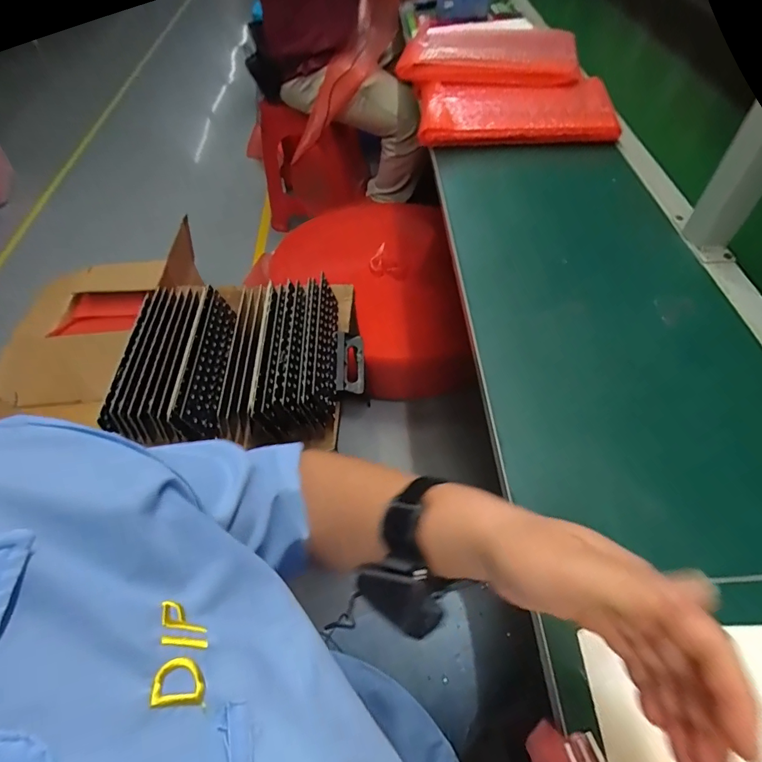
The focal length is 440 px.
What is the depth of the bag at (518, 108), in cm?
78.5
